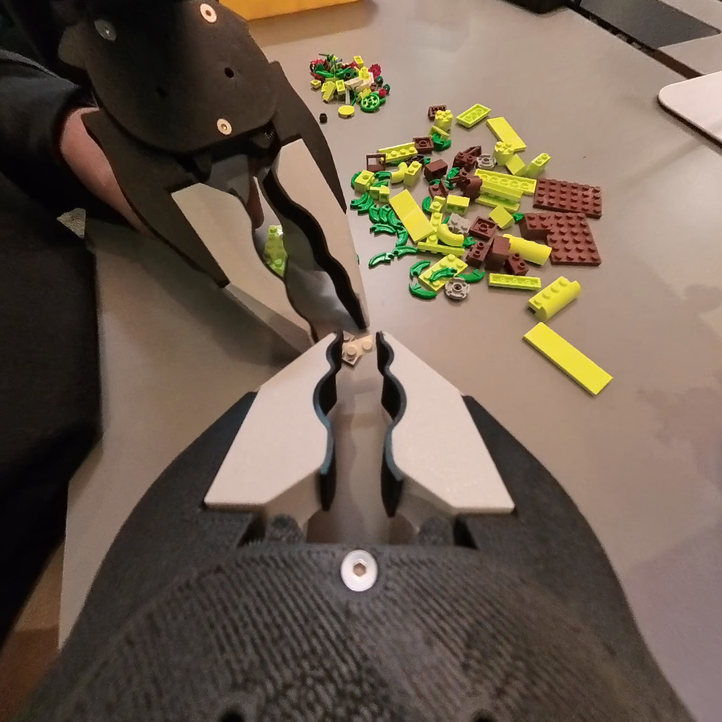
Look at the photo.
[INFO] distance camera to the point at (627, 373): 174 mm
[INFO] the point at (21, 607) camera distance: 160 mm
[INFO] distance to the point at (619, 423) minus distance to the point at (690, 612): 35 mm
[INFO] estimated depth of the point at (686, 284): 199 mm
[INFO] closer: the point at (113, 282) or the small tan plate near (361, 347): the small tan plate near (361, 347)
[INFO] viewer distance to the point at (317, 207): 158 mm
